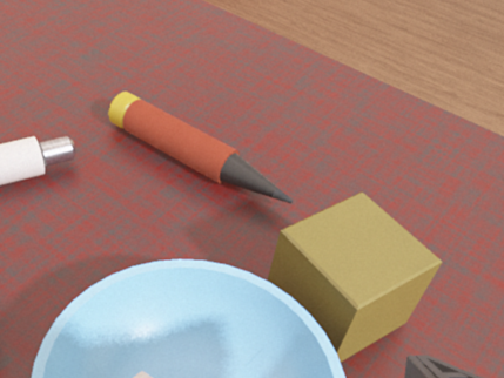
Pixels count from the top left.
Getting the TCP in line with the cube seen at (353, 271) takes 5.3 cm to the right and 1.0 cm up.
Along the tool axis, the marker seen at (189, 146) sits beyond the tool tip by 12.0 cm.
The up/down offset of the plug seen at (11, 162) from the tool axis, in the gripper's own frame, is 3.5 cm up.
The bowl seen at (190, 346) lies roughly 5.8 cm from the fingertips.
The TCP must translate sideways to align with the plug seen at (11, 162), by 5.9 cm to the left.
